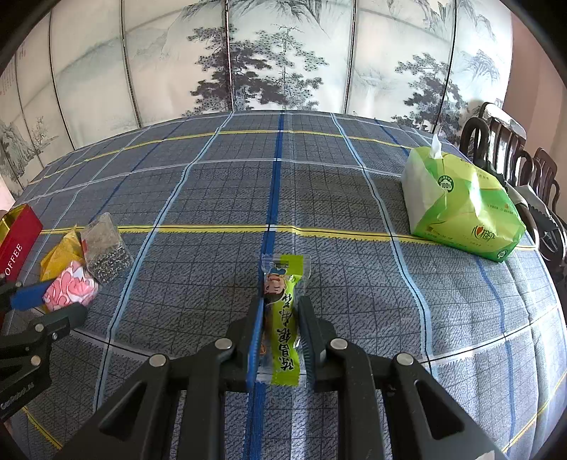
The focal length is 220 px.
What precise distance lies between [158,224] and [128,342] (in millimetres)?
107

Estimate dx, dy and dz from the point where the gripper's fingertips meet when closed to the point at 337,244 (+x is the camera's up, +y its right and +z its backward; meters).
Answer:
(0.037, 0.042, -0.031)

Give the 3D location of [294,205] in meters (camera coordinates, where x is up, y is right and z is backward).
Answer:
(0.035, 0.013, -0.188)

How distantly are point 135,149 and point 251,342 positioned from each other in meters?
0.394

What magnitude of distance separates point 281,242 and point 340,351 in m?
0.102

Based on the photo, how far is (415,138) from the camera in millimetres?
346

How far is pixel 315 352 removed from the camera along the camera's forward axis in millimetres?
70

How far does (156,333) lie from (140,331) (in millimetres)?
13

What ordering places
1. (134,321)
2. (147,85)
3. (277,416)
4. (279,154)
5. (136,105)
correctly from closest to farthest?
(277,416) → (134,321) → (279,154) → (147,85) → (136,105)

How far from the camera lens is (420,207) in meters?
0.155

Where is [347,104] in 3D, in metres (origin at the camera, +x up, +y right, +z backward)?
(0.622, 0.302, -0.788)

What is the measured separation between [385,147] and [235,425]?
0.374 meters

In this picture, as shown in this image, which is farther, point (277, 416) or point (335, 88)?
point (335, 88)

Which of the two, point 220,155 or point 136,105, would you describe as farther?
point 136,105

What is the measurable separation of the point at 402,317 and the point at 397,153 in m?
0.267

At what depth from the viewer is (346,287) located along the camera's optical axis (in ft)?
0.444

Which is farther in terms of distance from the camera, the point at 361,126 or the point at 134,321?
the point at 361,126

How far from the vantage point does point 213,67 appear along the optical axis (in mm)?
606

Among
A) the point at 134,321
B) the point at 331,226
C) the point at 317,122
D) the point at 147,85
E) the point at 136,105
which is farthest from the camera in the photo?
the point at 136,105

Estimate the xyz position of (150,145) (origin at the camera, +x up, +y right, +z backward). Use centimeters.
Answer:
(17.1, -22.2, -30.0)

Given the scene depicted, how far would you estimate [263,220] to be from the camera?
0.176 meters

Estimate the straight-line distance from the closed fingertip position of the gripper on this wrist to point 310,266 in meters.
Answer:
0.034

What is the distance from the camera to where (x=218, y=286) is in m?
0.136

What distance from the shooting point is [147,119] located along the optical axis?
30.18 inches

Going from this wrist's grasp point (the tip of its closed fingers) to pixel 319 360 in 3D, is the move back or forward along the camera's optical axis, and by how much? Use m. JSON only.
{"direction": "back", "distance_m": 0.061}

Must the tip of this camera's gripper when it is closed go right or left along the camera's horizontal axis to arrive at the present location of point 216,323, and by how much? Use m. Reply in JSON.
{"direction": "left", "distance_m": 0.038}

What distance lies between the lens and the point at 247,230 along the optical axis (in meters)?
0.168
